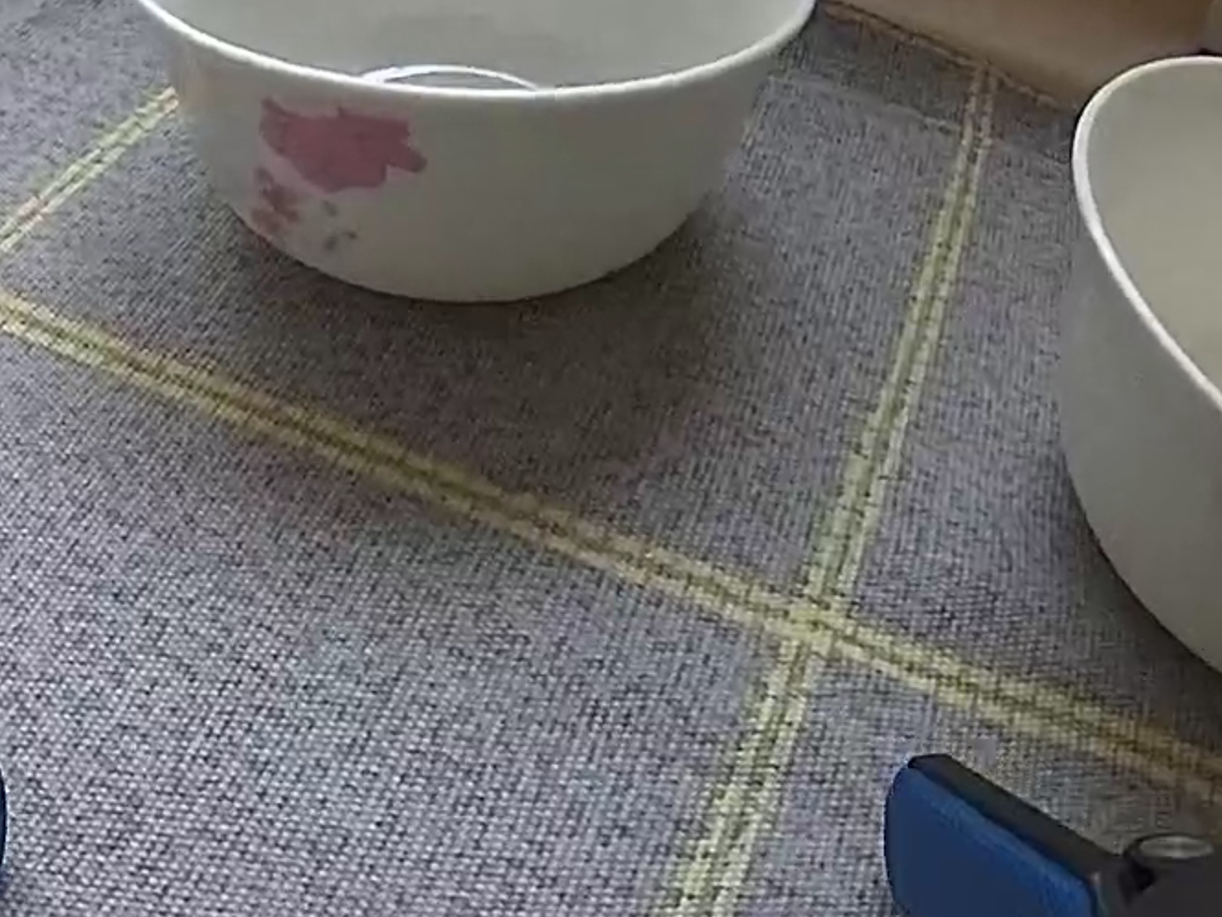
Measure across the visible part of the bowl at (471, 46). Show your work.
Physical size ≈ 8.1 cm
Edge pixels: (168, 51), (778, 51)
Apparent size = 778 - 168 = 610 px
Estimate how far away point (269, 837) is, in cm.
15.2
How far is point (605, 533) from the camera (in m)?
0.185
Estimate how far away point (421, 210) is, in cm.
18.3
